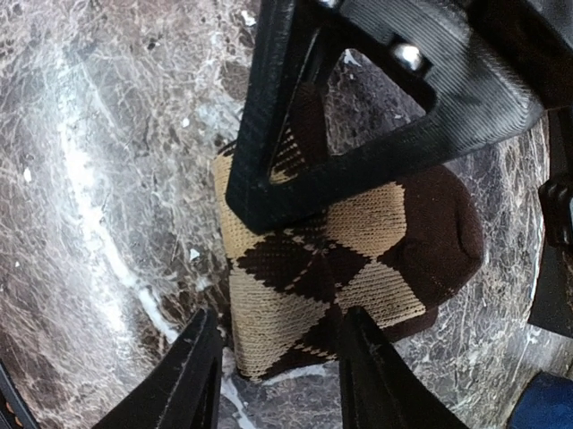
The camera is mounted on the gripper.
sensor-to-surface at 312,312 distance: 9.0 centimeters
the surface at 521,74 observed depth: 3.6 centimeters
camera-to-surface at 212,152 distance: 10.7 centimeters
point-to-point distance the surface at 39,170–the surface at 155,164: 4.6 centimeters
